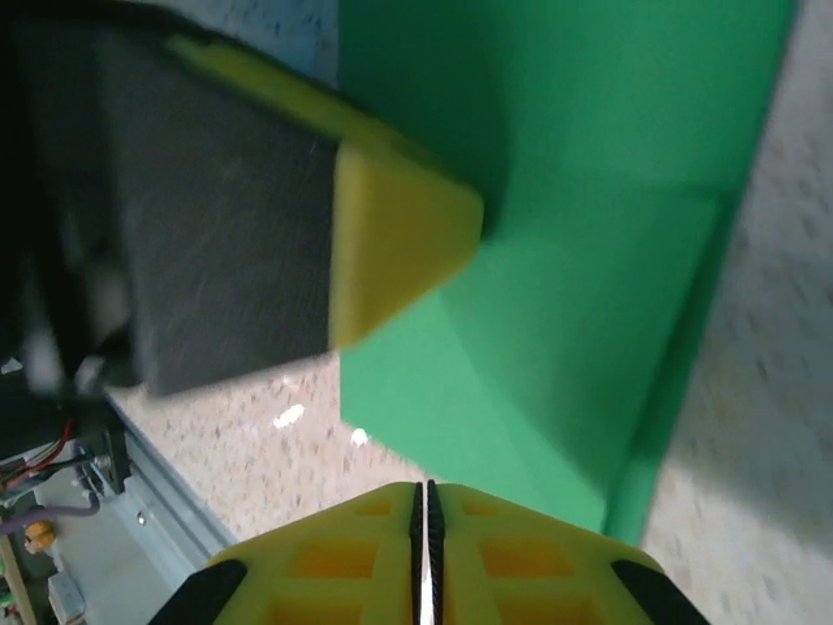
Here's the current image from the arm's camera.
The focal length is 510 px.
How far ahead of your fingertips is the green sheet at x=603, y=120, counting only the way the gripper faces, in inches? 1.2 inches.
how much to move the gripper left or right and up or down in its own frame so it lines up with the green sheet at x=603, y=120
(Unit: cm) The in-plane displacement from the gripper axis to the green sheet at x=603, y=120 amounts to 3.2 centimetres to the right and 6.4 centimetres up.
